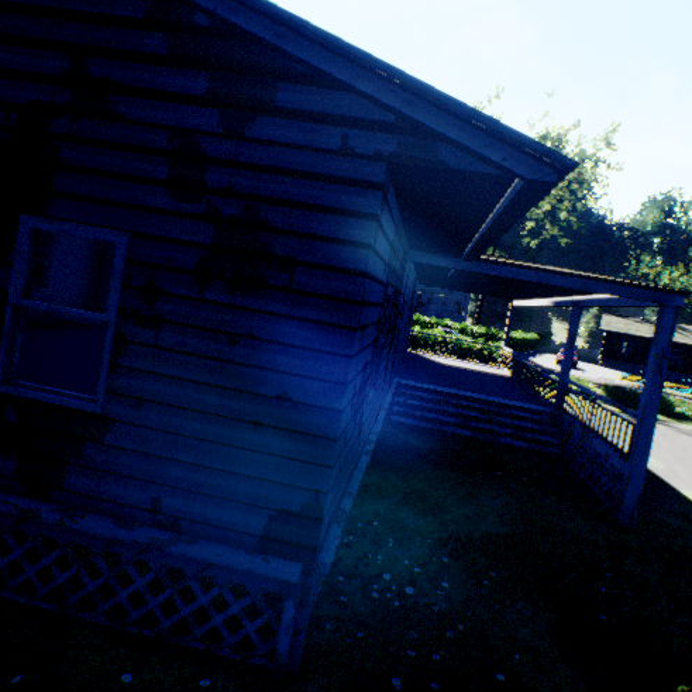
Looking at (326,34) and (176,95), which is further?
(176,95)

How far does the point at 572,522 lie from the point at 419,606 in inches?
168

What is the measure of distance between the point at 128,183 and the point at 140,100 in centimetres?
72

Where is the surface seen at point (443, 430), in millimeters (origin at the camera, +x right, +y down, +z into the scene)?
(2596, 2195, 11889)

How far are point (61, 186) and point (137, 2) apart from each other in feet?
5.61

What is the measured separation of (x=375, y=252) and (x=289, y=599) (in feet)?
10.0

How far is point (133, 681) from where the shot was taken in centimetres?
391

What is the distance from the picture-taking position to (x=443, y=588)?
221 inches

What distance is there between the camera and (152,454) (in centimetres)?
413

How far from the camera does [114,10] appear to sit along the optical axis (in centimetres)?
384

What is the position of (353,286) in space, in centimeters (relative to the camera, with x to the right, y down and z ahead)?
(7, -50, 369)

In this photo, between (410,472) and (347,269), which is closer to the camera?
(347,269)

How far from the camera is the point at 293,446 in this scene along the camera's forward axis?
3897mm

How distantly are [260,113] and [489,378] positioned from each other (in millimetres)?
16096

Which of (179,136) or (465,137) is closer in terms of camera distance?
(465,137)

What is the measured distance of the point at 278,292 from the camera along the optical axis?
381 centimetres

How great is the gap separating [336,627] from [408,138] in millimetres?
4607

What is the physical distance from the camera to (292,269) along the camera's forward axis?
3.77 metres

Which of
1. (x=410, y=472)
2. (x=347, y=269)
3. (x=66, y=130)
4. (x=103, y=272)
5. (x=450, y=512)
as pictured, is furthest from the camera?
(x=103, y=272)

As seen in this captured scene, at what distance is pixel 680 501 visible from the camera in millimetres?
9973

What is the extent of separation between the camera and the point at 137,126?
3897 mm

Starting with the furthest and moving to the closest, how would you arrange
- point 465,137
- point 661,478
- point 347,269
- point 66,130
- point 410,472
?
1. point 661,478
2. point 410,472
3. point 66,130
4. point 347,269
5. point 465,137

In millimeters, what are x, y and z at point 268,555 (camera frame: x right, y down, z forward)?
(-635, 1757, 4010)
